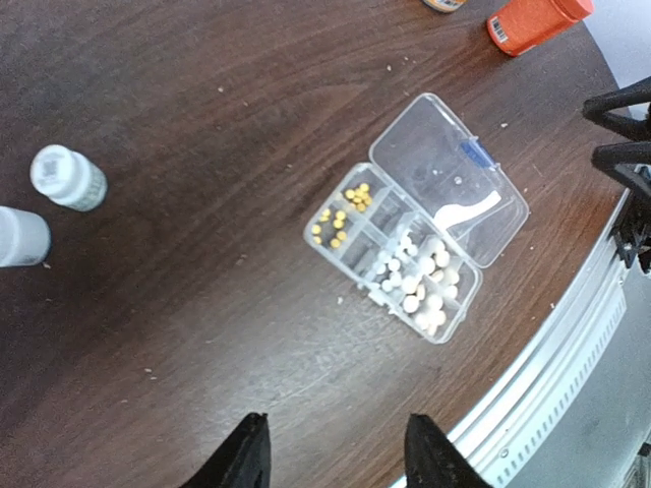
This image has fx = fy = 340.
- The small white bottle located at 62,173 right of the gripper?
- no
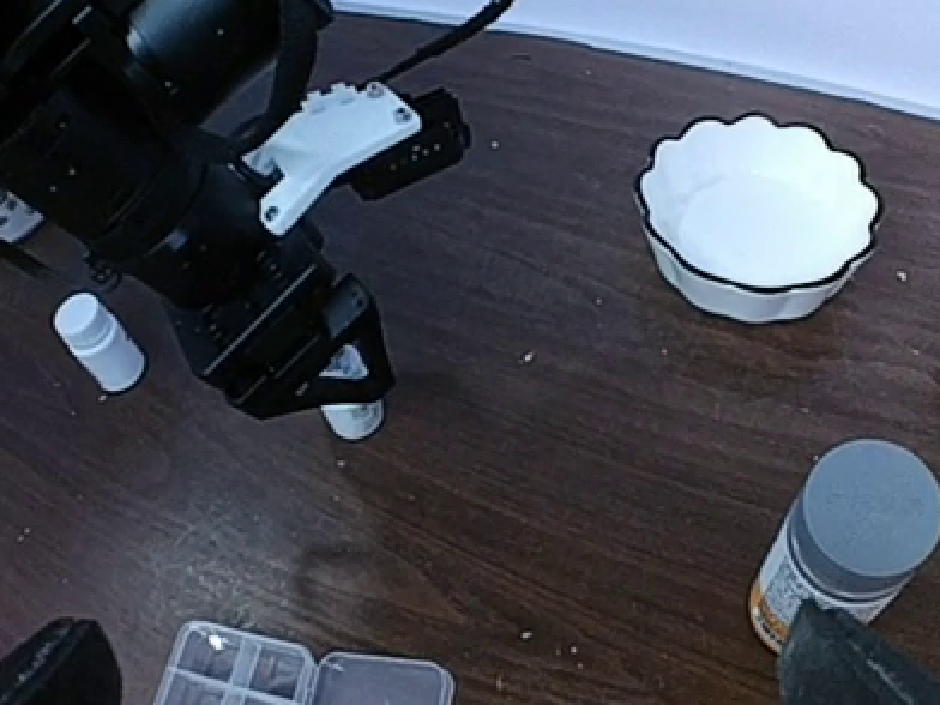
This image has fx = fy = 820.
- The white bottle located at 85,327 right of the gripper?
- no
